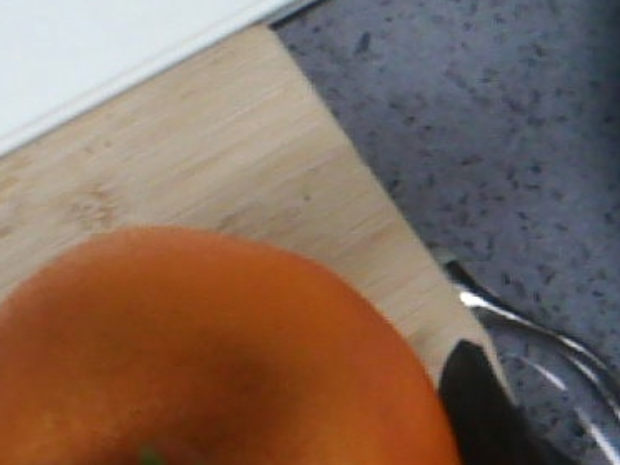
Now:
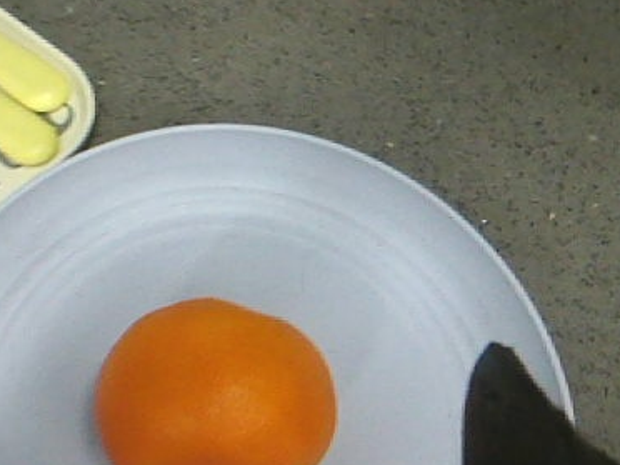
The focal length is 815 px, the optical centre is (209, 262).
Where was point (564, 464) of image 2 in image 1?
on the gripper
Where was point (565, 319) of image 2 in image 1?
out of view
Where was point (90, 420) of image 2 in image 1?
out of view
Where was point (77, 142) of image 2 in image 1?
out of view
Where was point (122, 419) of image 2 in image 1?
out of view
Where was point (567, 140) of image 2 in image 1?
out of view
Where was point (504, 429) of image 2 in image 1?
on the gripper
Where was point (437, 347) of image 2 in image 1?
out of view
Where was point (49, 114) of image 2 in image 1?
out of view
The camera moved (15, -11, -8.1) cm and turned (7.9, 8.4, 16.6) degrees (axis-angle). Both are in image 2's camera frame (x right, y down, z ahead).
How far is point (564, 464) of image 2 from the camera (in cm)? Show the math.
In image 1: it moves with the camera, so can't triangulate
Depth: about 8.3 cm
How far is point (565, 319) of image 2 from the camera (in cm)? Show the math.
In image 1: out of view, so can't triangulate
Depth: about 31.7 cm
